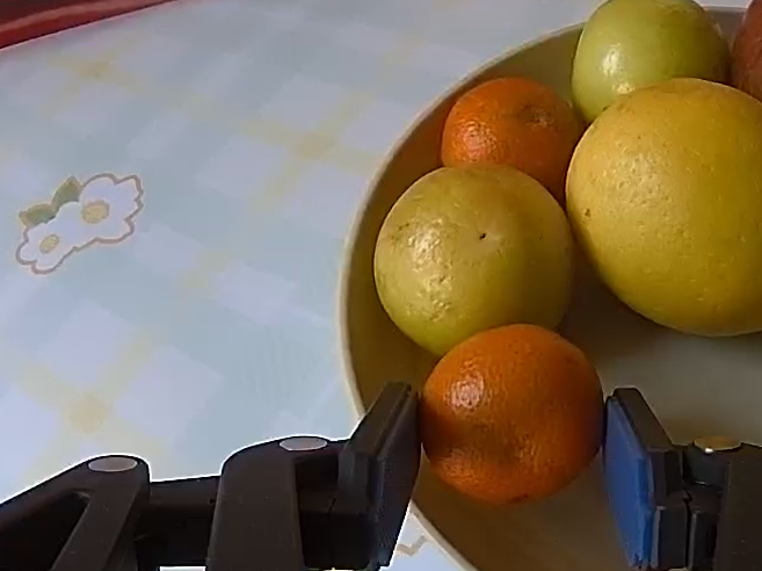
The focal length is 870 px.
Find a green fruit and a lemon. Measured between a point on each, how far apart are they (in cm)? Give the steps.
Green fruit: pixel (641, 35), depth ≈ 22.1 cm
Lemon: pixel (694, 193), depth ≈ 17.6 cm
Gap across the image ≈ 4.1 cm
Depth gap = 22.1 - 17.6 = 4.5 cm
Straight-line distance = √(gap across the image² + depth gap²) = √(4.1² + 4.5²) = 6.1 cm
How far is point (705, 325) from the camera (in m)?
0.185
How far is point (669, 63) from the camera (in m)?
0.217
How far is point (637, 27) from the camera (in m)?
0.222
